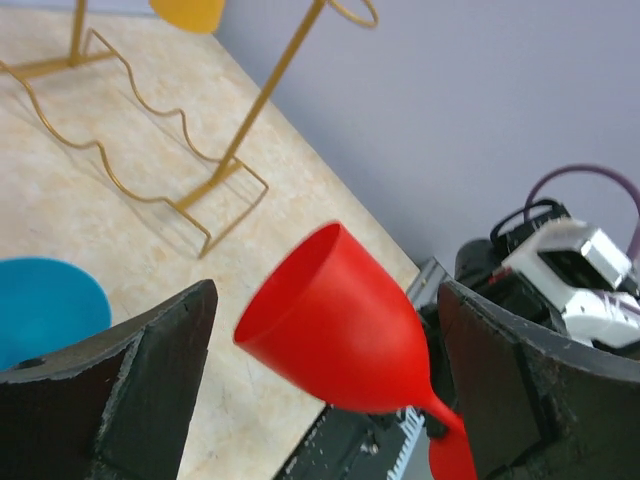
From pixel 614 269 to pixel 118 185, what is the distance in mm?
507

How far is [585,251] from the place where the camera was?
9.78 inches

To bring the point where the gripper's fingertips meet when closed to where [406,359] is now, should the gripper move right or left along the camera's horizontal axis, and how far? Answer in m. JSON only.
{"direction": "right", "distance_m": 0.039}

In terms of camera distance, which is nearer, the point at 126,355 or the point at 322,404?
the point at 126,355

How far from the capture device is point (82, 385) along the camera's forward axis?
0.069 meters

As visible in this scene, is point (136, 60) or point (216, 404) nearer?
point (216, 404)

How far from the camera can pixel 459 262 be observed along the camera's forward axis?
38.5 centimetres

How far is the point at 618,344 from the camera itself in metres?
0.498

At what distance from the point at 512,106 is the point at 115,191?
62.3 cm

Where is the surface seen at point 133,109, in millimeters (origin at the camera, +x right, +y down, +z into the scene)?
(-286, -195, 577)

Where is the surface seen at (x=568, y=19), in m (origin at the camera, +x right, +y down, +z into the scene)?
(0.361, -0.328, 0.573)

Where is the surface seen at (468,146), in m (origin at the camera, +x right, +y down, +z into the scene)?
(0.261, -0.172, 0.710)

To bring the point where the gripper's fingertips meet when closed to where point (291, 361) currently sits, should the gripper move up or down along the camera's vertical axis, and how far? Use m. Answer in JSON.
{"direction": "down", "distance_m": 0.037}

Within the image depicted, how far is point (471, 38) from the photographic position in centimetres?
64.3

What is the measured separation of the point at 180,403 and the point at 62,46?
25.78 inches

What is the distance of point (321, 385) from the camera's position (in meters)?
0.187

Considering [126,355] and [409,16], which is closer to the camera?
[126,355]

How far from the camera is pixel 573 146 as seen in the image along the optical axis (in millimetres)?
631

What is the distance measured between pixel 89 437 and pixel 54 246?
1.358 feet

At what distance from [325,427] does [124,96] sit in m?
0.547

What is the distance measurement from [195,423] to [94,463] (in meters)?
0.359

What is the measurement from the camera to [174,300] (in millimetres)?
121

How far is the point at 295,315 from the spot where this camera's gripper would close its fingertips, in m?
0.028

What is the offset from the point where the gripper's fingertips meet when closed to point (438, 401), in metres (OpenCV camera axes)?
(0.067, 0.077, 0.083)

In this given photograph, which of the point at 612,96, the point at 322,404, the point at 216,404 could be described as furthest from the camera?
the point at 612,96

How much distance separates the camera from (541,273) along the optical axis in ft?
0.928

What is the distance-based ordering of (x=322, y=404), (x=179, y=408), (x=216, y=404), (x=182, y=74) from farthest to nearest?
(x=182, y=74) → (x=322, y=404) → (x=216, y=404) → (x=179, y=408)
